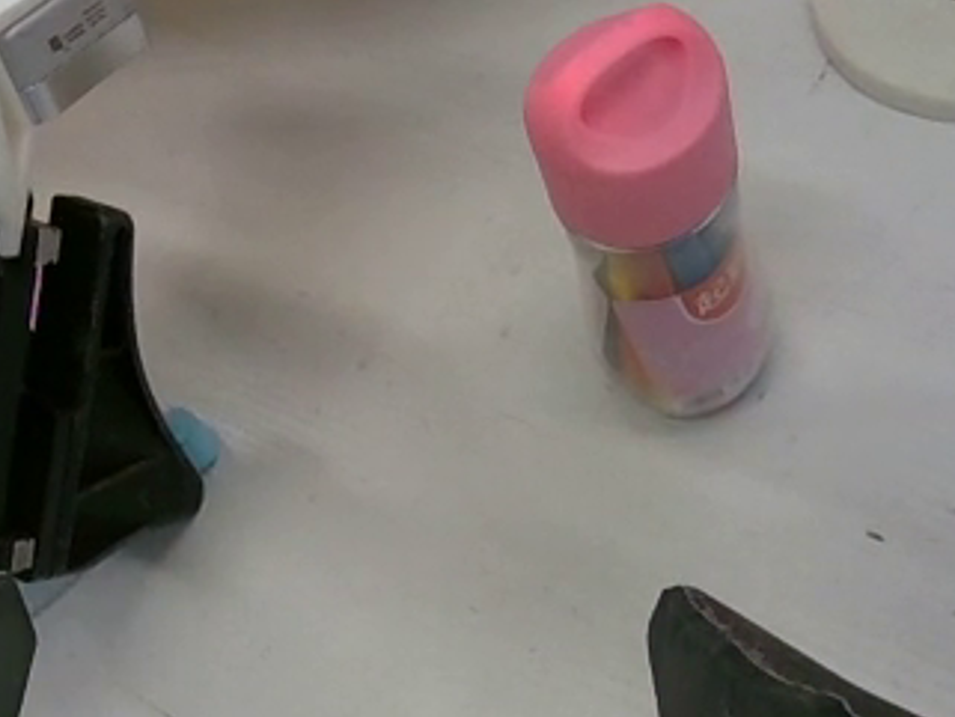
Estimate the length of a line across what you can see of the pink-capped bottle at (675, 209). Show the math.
Physical size ≈ 3.6 cm
Edges: (574, 244), (735, 190)
Size in the image = √((735 − 574)² + (244 − 190)²) = 170 px
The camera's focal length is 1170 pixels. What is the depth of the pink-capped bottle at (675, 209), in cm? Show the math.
Depth = focal length × physical size / size in the image = 1170 × 3.6 / 170 = 24.8 cm
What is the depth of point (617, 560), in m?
0.328
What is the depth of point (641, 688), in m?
0.312
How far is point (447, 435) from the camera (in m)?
0.362
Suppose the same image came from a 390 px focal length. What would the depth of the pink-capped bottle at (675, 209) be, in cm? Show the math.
Depth = focal length × physical size / size in the image = 390 × 3.6 / 170 = 8.3 cm
